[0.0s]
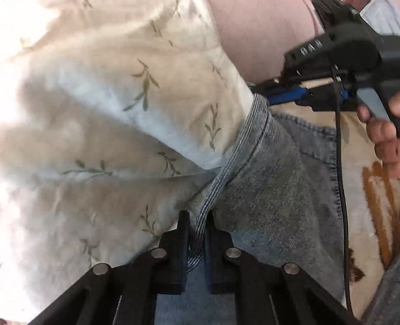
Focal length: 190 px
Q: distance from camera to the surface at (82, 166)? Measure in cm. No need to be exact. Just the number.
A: 9
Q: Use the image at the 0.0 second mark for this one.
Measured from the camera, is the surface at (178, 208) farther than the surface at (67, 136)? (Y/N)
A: Y
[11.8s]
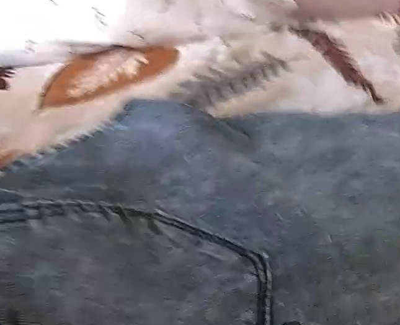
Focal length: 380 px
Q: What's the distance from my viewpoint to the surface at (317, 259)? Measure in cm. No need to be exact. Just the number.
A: 18
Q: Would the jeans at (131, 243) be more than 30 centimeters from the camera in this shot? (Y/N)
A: N
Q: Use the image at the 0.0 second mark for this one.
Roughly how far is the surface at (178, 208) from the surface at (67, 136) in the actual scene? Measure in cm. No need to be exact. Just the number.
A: 8
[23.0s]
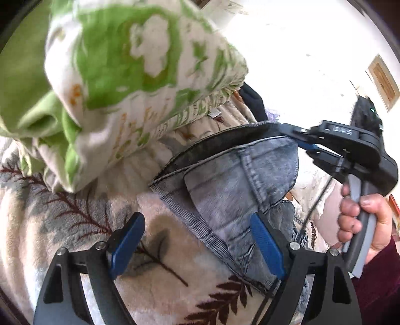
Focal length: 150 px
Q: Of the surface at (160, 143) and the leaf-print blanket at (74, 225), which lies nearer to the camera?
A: leaf-print blanket at (74, 225)
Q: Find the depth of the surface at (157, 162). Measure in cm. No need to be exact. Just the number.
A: 16
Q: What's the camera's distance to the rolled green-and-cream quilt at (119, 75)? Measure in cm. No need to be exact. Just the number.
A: 3
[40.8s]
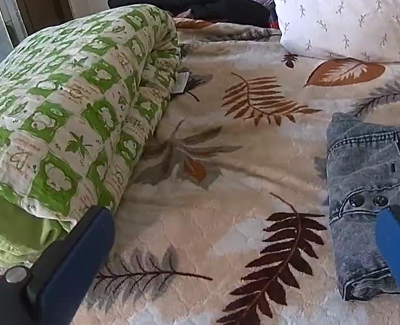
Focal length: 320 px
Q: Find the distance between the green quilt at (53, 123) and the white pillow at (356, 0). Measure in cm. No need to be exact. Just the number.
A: 53
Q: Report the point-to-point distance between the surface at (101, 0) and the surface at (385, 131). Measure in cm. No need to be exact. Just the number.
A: 110
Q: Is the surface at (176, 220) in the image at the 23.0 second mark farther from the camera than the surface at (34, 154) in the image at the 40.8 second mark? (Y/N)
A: N
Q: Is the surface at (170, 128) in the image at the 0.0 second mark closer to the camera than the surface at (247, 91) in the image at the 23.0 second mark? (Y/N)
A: Y
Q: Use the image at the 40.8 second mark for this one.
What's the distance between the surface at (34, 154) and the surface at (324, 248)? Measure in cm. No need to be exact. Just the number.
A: 27
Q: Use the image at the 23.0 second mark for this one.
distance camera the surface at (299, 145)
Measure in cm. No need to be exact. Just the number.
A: 17
